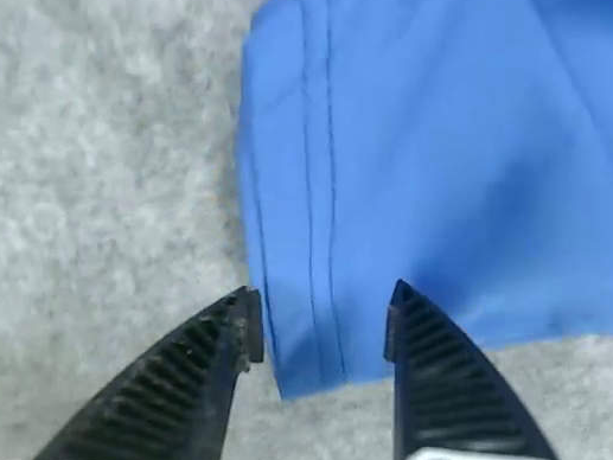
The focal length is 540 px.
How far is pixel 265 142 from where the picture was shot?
0.127 m

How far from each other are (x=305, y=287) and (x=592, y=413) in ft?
0.414

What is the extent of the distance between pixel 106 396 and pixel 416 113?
0.299 ft

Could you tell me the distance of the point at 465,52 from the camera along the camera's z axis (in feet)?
0.420

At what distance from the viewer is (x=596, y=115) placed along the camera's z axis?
0.458ft

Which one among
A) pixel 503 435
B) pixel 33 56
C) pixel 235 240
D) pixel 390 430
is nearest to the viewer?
pixel 503 435

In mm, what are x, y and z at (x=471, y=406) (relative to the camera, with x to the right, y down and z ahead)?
(28, 30, 92)

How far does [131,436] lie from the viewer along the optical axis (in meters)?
0.085

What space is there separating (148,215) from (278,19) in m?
0.058

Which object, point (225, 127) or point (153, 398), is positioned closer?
point (153, 398)

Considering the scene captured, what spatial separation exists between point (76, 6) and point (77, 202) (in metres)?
0.046

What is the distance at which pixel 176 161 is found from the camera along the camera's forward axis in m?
0.132

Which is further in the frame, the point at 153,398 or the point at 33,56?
the point at 33,56

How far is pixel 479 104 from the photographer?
0.131 meters

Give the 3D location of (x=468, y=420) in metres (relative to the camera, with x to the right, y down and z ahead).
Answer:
(0.026, 0.031, 0.089)

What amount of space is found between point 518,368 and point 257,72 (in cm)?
13.0

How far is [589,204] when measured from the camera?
0.148 metres

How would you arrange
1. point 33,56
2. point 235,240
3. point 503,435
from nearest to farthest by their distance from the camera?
point 503,435 → point 33,56 → point 235,240

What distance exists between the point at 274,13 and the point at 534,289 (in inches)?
3.91

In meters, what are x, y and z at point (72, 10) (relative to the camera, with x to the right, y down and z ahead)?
(-0.050, -0.047, 0.114)

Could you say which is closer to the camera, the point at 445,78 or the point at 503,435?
the point at 503,435

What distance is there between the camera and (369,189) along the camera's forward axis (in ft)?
0.444

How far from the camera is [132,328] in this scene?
0.495ft
